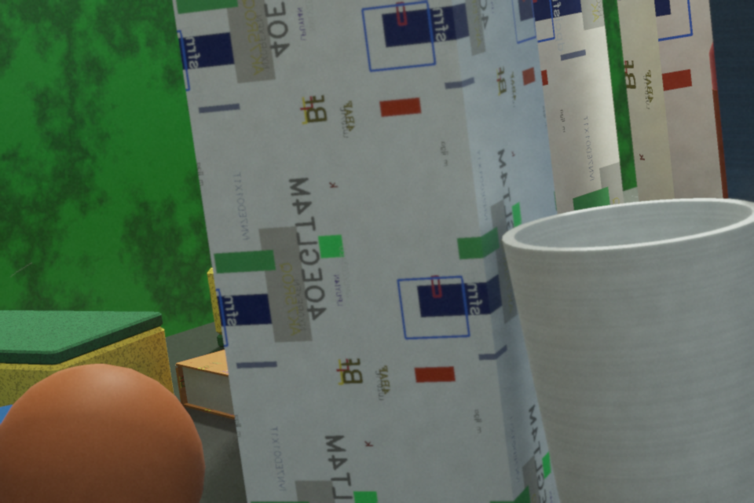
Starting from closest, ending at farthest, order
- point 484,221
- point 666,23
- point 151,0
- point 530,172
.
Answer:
point 484,221
point 530,172
point 666,23
point 151,0

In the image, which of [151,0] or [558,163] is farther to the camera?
[151,0]

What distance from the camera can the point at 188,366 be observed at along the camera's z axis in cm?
75.2

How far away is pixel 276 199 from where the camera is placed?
0.479 m

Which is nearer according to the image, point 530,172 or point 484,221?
point 484,221

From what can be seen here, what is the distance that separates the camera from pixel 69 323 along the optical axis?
0.773 metres

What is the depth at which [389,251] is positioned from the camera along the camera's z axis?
0.469 meters

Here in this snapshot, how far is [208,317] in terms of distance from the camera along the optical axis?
4.398 ft

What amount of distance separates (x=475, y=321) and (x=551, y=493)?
67 millimetres

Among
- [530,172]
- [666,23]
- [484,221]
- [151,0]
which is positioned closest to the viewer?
[484,221]

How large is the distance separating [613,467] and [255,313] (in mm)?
112

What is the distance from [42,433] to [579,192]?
45.9 centimetres

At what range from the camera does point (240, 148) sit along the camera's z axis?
1.573 ft

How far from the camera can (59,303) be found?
124.1 cm

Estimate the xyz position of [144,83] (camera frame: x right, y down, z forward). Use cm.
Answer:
(-16.9, -12.2, 129.2)

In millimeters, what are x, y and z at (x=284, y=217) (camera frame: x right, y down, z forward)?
(-25, -9, 479)

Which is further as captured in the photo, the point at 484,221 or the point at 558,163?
the point at 558,163

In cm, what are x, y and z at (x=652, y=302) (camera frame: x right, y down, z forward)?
(6.5, 1.2, 42.0)

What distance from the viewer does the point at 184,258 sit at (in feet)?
4.340

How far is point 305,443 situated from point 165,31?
0.853 m

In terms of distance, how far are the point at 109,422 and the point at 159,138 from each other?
79.2 cm

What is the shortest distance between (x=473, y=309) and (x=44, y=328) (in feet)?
1.145

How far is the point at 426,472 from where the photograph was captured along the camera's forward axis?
47.8 centimetres
